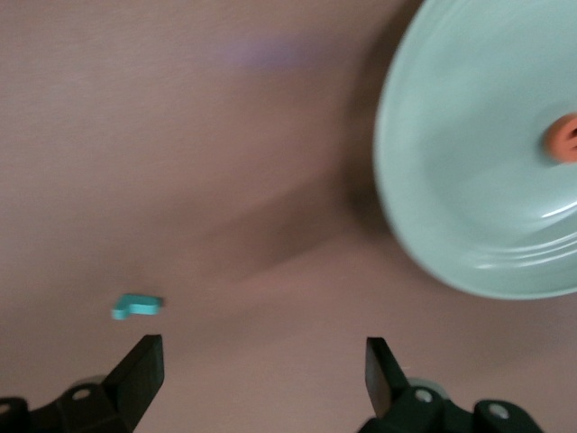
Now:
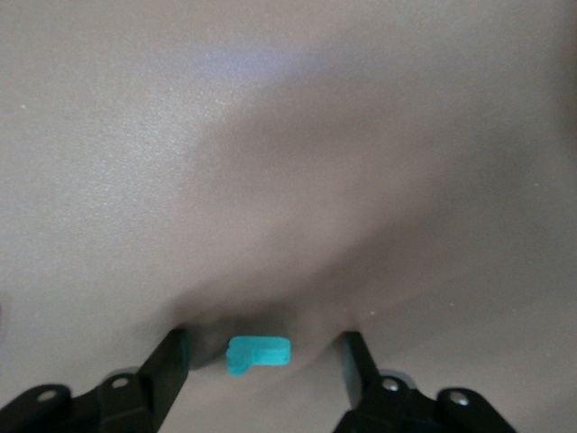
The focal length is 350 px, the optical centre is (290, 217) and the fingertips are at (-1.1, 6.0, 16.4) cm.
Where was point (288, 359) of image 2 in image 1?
[158, 311]
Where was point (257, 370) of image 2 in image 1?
[136, 316]
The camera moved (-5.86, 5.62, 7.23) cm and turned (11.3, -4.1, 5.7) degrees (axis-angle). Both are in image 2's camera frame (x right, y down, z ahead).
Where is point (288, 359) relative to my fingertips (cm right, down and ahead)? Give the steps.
Match in image 1: (158, 311)
Lens distortion: small
Corrected for the turn = (158, 311) rotated by (-11.3, 4.1, -5.7) degrees = (191, 399)
Disparity in x = 191 − 288 = -97 px
Pixels from centre = 191 − 290 = -99 px
Depth = (focal length × move right − pixels from centre × move ahead) / disparity = (350 × (-5.86) − (-99) × 7.23) / (-97) = (-2051 − (-715.77)) / (-97) = -1335.23 / (-97) = 13.8 cm
Right of the camera = (x − centre x) × depth / focal length = (288 − 290) × 13.8 / 350 = -0.1 cm
Down from the camera = (y − centre y) × depth / focal length = (359 − 217) × 13.8 / 350 = 5.6 cm
From the fingertips = (right, down, depth) − fingertips = (-0.1, 5.6, 13.8) − (-1.1, 6.0, 16.4) = (1.0, -0.4, -2.6) cm
If I closed now, would that point be between the fingertips? maybe
